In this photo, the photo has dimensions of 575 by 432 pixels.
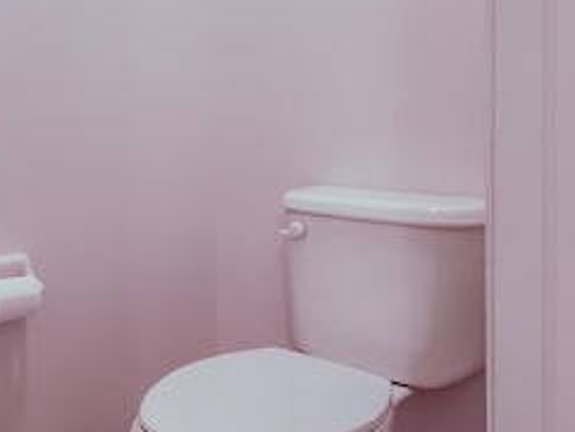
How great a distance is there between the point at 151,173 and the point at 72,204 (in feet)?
0.80

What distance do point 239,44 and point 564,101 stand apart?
3.74 feet

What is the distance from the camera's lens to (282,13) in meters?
1.60

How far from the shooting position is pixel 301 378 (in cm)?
121

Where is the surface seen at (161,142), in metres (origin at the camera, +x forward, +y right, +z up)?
(1.62, -0.31, 0.18)

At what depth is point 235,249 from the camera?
176 cm

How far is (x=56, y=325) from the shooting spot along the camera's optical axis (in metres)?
1.41

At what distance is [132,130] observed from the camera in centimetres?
154

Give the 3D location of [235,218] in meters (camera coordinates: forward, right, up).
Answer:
(1.75, -0.14, 0.00)

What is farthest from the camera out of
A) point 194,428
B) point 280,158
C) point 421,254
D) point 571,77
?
point 280,158

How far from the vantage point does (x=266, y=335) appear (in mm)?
1718

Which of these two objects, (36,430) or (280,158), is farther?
(280,158)

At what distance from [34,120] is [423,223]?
30.6 inches

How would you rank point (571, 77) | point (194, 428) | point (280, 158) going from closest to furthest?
1. point (571, 77)
2. point (194, 428)
3. point (280, 158)

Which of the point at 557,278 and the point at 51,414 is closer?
the point at 557,278

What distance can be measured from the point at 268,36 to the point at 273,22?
35 millimetres

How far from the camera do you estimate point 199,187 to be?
5.69ft

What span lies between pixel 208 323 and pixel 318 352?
452 millimetres

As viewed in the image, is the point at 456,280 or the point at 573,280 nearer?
the point at 573,280

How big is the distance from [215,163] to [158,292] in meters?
0.37

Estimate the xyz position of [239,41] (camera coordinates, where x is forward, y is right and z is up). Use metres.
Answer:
(1.68, -0.13, 0.44)

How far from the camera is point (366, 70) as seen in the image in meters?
1.51

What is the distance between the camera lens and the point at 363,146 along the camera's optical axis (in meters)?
1.53
